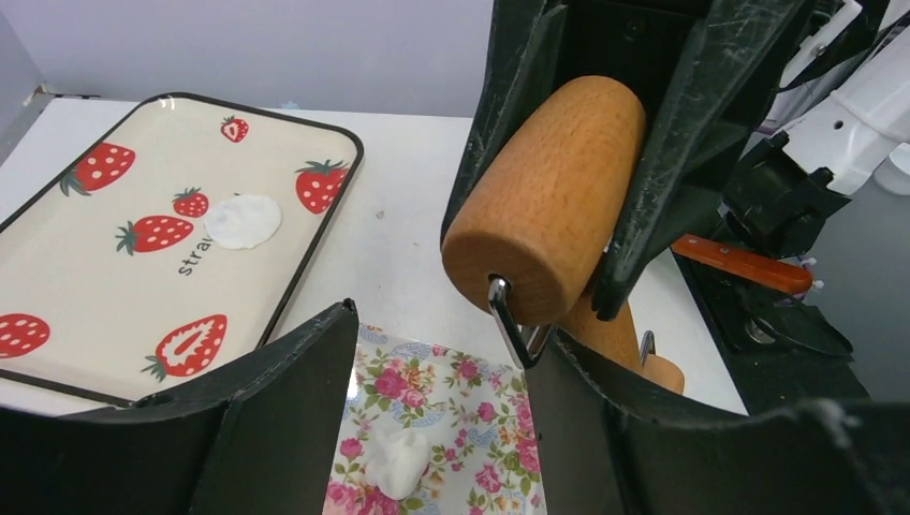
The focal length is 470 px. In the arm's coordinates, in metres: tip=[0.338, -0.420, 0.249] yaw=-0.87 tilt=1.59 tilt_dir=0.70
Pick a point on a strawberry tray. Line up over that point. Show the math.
Strawberry tray: at (137, 305)
Spot straight below the gripper: (436, 316)
Offset right in the picture ≈ -0.235 m
Offset up in the picture ≈ 0.137 m
Picture right, in the arm's axes = (cos(yaw), sin(yaw)) = (cos(-0.87), sin(-0.87)) = (0.645, -0.764)
Picture up, in the arm's axes = (-sin(yaw), cos(yaw)) = (0.764, 0.645)
Move = offset right × picture right + offset up × picture up = -0.235 × (0.645, -0.764) + 0.137 × (0.764, 0.645) = (-0.047, 0.268) m
New position = tip + move = (0.338, -0.420) + (-0.047, 0.268) = (0.291, -0.152) m
Length of the move = √((-0.047)² + 0.268²) = 0.272 m
Lined up before the move (within 0.02 m)? 0.272 ≥ 0.02, so no
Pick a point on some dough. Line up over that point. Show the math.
Dough: at (241, 220)
Spot straight below the gripper: (436, 316)
Offset right in the picture ≈ -0.179 m
Offset up in the picture ≈ 0.242 m
Picture right, in the arm's axes = (cos(yaw), sin(yaw)) = (cos(-0.87), sin(-0.87)) = (0.645, -0.764)
Picture up, in the arm's axes = (-sin(yaw), cos(yaw)) = (0.764, 0.645)
Move = offset right × picture right + offset up × picture up = -0.179 × (0.645, -0.764) + 0.242 × (0.764, 0.645) = (0.069, 0.293) m
New position = tip + move = (0.338, -0.420) + (0.069, 0.293) = (0.407, -0.127) m
Length of the move = √(0.069² + 0.293²) = 0.301 m
Lined up before the move (within 0.02 m)? 0.301 ≥ 0.02, so no
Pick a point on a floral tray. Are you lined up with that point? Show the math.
Floral tray: at (427, 388)
Spot straight below the gripper: (436, 316)
Offset right in the picture ≈ 0.013 m
Offset up in the picture ≈ 0.082 m (as if seen from straight overhead; perspective puts the point's pixel below the landing spot)
Picture right, in the arm's axes = (cos(yaw), sin(yaw)) = (cos(-0.87), sin(-0.87)) = (0.645, -0.764)
Picture up, in the arm's axes = (-sin(yaw), cos(yaw)) = (0.764, 0.645)
Move = offset right × picture right + offset up × picture up = 0.013 × (0.645, -0.764) + 0.082 × (0.764, 0.645) = (0.071, 0.043) m
New position = tip + move = (0.338, -0.420) + (0.071, 0.043) = (0.409, -0.377) m
Length of the move = √(0.071² + 0.043²) = 0.083 m
Lined up (within 0.02 m)? 0.083 ≥ 0.02, so no
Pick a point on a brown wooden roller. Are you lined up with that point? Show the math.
Brown wooden roller: at (532, 225)
Spot straight below the gripper: (436, 316)
Offset right in the picture ≈ 0.012 m
Offset up in the picture ≈ -0.025 m (as if seen from straight overhead; perspective puts the point's pixel above the landing spot)
Picture right, in the arm's axes = (cos(yaw), sin(yaw)) = (cos(-0.87), sin(-0.87)) = (0.645, -0.764)
Picture up, in the arm's axes = (-sin(yaw), cos(yaw)) = (0.764, 0.645)
Move = offset right × picture right + offset up × picture up = 0.012 × (0.645, -0.764) + (-0.025) × (0.764, 0.645) = (-0.011, -0.025) m
New position = tip + move = (0.338, -0.420) + (-0.011, -0.025) = (0.327, -0.445) m
Length of the move = √((-0.011)² + (-0.025)²) = 0.027 m
Lined up (within 0.02 m)? 0.027 ≥ 0.02, so no
